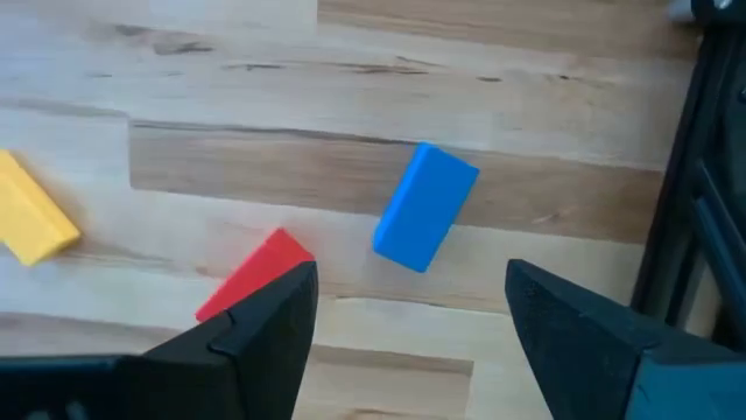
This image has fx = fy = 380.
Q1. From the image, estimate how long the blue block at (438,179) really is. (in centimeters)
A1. about 6.0cm

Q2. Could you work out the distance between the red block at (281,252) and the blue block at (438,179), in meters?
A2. about 0.098m

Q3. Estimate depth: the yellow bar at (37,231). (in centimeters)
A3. about 21.2cm

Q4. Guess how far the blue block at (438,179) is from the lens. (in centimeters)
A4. about 18.6cm

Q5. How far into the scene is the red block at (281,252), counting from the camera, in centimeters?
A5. about 21.6cm

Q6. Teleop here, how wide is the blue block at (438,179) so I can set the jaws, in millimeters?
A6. about 32mm

